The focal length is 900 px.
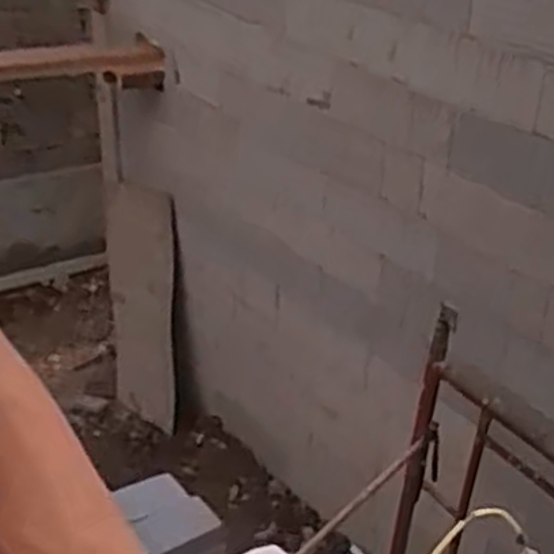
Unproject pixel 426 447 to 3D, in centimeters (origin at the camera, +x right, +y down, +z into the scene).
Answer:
(37.8, 43.0, 222.7)

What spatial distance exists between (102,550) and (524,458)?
1.813 m

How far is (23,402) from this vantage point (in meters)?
0.330

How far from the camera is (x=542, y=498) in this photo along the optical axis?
1937mm

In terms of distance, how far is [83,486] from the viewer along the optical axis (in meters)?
0.324

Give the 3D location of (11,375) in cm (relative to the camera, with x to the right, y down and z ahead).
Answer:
(-9.6, 3.6, 33.6)

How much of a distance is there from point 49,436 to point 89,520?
1.36 inches

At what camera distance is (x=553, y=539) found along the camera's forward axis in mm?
1924

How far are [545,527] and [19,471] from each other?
183.8 centimetres

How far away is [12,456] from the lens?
311 millimetres

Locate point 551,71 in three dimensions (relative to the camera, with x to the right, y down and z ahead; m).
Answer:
(0.772, -0.575, 2.515)

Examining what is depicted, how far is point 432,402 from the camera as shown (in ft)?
7.288

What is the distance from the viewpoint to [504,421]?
2021 millimetres

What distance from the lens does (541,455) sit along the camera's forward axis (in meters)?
1.925

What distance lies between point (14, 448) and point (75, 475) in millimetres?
24

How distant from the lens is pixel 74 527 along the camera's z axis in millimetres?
309
